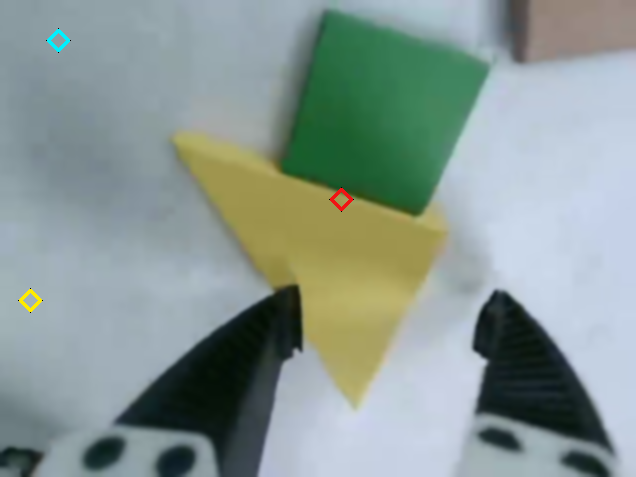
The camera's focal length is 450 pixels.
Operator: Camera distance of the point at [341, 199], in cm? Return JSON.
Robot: {"answer_cm": 10.9}
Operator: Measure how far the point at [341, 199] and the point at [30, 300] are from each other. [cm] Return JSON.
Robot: {"answer_cm": 9.5}
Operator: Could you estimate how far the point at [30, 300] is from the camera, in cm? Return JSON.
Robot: {"answer_cm": 12.9}
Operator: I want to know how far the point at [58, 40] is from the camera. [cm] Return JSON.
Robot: {"answer_cm": 9.6}
